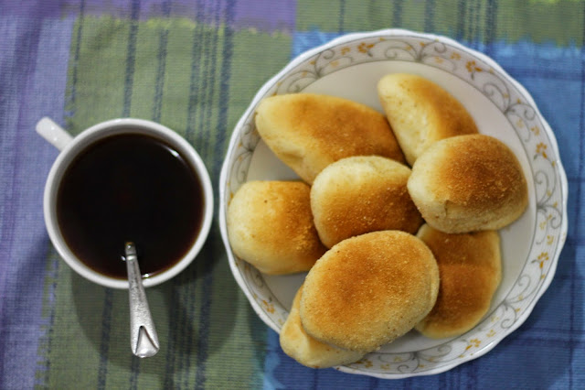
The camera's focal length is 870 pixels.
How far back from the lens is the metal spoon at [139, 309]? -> 477 mm
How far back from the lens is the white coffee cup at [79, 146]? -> 486 mm
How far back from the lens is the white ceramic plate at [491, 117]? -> 497 mm
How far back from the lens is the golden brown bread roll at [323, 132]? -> 479 mm
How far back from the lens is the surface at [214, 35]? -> 530 mm
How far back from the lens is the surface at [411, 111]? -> 480 mm
